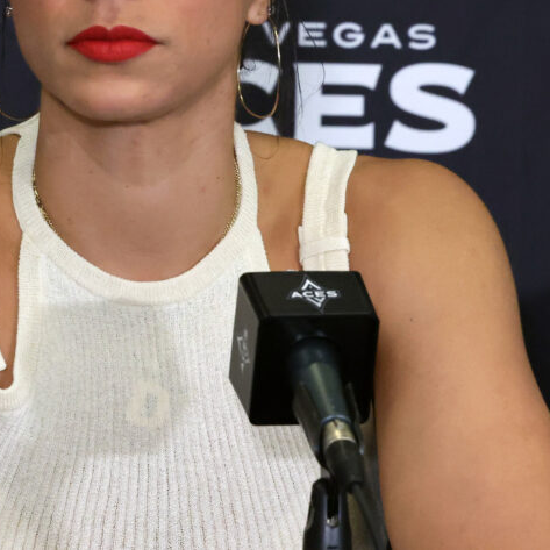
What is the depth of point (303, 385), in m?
3.31
